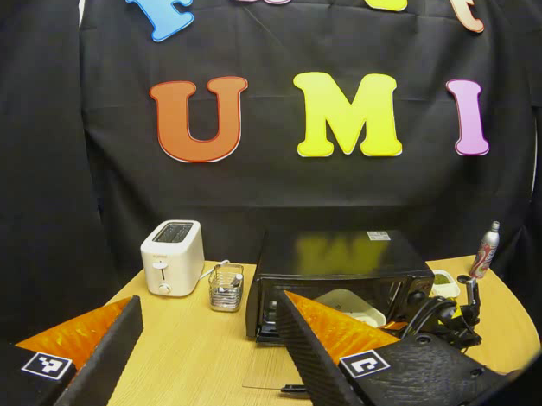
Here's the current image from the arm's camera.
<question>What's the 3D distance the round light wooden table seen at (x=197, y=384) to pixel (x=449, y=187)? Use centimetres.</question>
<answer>Best guess: 90.6 centimetres.</answer>
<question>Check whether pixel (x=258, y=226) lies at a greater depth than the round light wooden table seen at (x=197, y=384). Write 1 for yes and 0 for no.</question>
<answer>1</answer>
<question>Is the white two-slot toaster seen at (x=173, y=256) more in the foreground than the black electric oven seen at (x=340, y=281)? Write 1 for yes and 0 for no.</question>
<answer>0</answer>
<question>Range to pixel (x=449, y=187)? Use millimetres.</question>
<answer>It's roughly 777 millimetres from the lens.</answer>
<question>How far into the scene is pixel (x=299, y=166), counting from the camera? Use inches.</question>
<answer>Depth: 30.9 inches.</answer>
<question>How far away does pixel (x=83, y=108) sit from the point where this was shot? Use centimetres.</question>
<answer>Estimated at 67.6 centimetres.</answer>
